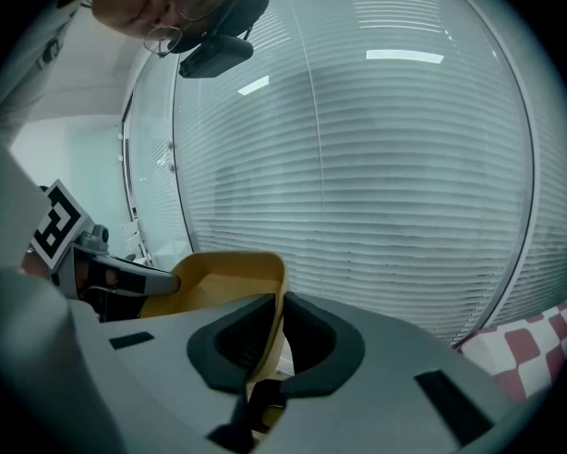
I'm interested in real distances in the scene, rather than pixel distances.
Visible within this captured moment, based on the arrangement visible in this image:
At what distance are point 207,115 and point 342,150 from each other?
0.42 meters

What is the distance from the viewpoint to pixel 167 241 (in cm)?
69.8

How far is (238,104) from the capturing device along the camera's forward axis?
0.920 feet

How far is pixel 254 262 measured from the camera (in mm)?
150

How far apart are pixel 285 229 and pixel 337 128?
24.5cm

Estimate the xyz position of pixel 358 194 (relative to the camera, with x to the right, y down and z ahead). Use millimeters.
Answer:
(143, -61, 242)

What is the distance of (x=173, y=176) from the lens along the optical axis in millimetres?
477

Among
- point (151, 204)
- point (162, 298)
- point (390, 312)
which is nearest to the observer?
point (162, 298)

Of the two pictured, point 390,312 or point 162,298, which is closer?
point 162,298

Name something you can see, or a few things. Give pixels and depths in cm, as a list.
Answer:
- container (222,276): 16.8 cm

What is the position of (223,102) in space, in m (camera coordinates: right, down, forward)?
(-0.171, -0.356, 0.296)

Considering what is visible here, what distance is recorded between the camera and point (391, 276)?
259 mm

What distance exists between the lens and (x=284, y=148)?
0.28 meters

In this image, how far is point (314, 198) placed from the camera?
0.28 m

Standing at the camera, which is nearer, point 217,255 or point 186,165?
point 217,255

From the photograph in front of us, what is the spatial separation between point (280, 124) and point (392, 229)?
31.7 centimetres

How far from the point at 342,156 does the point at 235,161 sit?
0.865ft

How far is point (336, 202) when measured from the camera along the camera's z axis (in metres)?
0.27
